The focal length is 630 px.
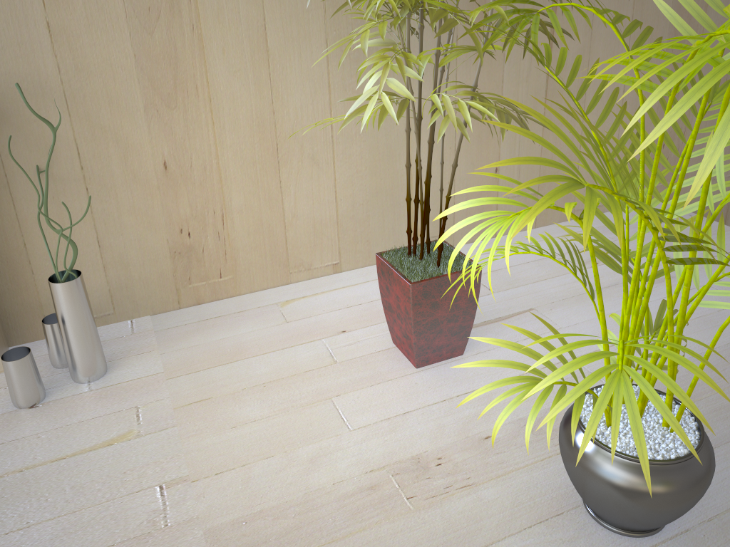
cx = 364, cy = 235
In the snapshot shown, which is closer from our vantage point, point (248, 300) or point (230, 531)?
point (230, 531)

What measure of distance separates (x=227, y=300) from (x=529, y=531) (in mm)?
1177

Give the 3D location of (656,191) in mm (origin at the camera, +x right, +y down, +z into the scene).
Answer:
(483, -73, 1047)

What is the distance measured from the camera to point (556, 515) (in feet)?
3.88

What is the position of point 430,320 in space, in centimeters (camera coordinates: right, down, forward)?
(16, 21, 156)

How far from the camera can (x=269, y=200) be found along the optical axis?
6.43 ft

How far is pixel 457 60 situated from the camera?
6.74 ft

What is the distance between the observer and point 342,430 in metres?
1.42

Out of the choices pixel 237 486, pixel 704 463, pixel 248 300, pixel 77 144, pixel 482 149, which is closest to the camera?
pixel 704 463

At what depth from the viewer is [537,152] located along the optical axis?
232 centimetres

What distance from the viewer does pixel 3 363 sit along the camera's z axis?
58.9 inches

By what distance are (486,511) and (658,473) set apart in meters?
0.33

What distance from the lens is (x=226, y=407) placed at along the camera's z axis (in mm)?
1512

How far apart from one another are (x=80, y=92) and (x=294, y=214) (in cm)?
70

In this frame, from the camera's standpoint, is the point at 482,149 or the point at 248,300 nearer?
the point at 248,300

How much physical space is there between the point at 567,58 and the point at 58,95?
164cm

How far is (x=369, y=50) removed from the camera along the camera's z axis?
6.30 feet

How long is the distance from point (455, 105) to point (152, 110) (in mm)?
966

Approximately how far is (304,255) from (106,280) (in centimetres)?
61

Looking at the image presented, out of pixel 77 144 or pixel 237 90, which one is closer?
pixel 77 144

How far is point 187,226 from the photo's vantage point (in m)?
1.89

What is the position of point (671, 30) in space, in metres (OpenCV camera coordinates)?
(1.15, -0.77, 2.37)

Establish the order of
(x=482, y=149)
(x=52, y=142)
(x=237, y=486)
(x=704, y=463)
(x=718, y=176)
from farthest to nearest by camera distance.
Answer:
(x=482, y=149)
(x=52, y=142)
(x=237, y=486)
(x=704, y=463)
(x=718, y=176)
